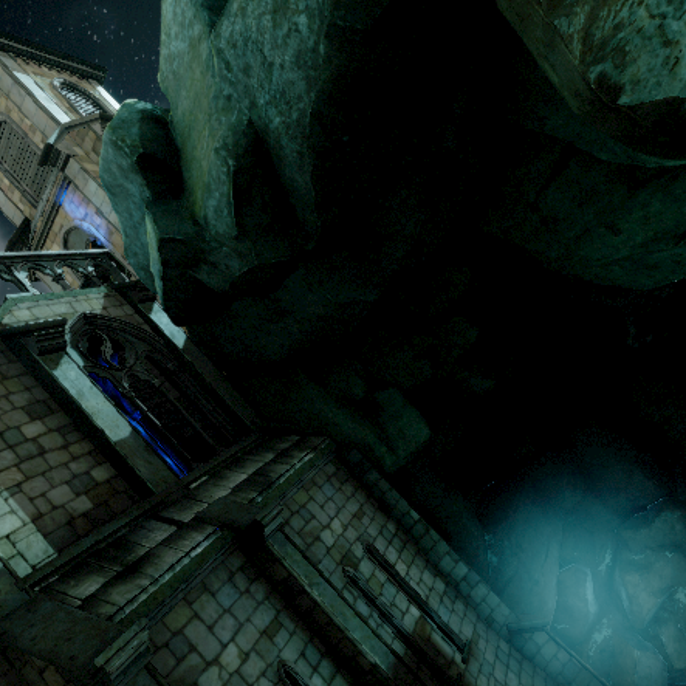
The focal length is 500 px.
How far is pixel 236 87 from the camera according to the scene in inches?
274

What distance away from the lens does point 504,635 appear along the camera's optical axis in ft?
35.9

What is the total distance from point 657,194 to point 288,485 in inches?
329

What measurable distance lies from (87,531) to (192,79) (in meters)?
7.32

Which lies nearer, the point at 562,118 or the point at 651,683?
the point at 562,118

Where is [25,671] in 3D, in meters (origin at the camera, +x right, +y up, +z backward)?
(-3.99, -4.15, -6.08)

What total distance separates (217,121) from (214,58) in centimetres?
77

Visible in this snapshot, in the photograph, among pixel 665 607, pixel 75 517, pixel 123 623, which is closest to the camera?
pixel 123 623

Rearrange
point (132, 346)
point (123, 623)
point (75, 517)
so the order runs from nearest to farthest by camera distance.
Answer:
point (123, 623) → point (75, 517) → point (132, 346)

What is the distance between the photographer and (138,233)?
9.87 metres

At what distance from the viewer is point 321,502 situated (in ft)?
34.6

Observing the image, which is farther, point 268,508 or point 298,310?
point 298,310

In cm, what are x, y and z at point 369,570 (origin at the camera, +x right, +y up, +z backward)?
(55, -473, -995)

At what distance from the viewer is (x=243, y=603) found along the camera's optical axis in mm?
7767

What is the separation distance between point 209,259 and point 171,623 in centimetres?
575

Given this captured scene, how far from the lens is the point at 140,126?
8.20 m

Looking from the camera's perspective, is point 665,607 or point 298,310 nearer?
point 298,310

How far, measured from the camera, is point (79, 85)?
856 inches

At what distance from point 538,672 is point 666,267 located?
915 centimetres

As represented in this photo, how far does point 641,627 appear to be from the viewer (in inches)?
641

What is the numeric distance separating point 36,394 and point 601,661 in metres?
19.0

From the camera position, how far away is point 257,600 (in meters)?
7.95

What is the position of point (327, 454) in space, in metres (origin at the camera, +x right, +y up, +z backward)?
(-0.35, -2.68, -11.62)
